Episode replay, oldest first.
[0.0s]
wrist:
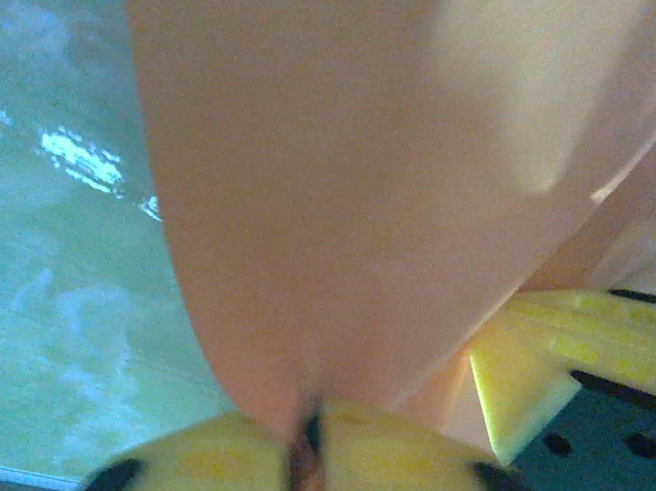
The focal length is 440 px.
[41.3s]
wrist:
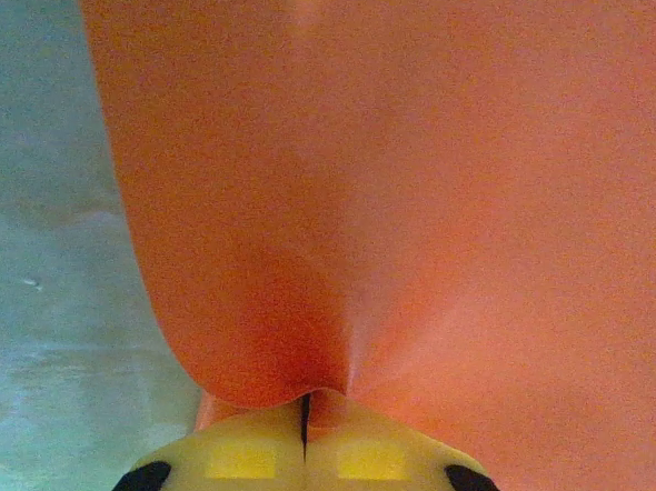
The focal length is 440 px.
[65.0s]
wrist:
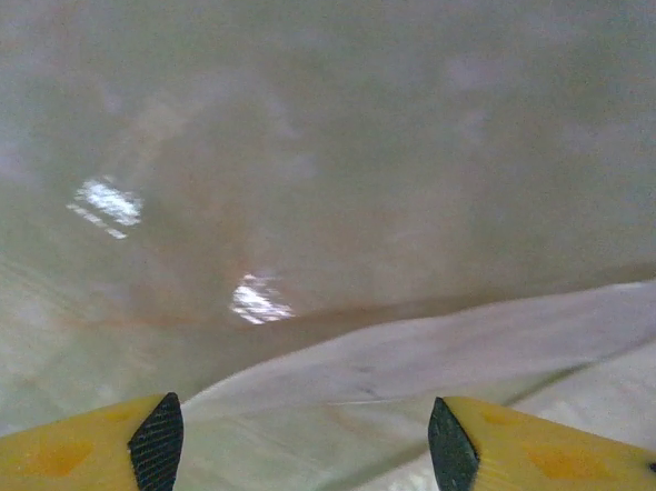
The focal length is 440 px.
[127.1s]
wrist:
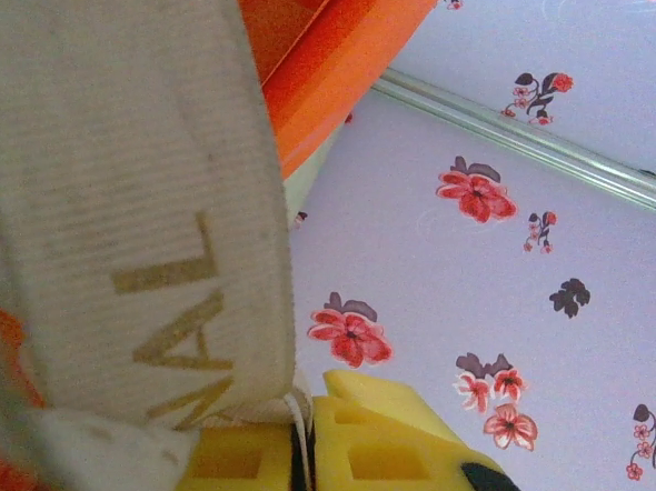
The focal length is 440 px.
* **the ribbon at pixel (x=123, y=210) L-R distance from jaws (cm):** left: 2.3
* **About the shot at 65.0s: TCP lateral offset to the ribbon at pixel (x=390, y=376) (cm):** right: 2.1
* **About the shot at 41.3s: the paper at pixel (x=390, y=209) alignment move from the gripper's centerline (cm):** right: 1.4 and up: 4.2
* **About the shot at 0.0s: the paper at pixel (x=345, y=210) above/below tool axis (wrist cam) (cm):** up: 2.8
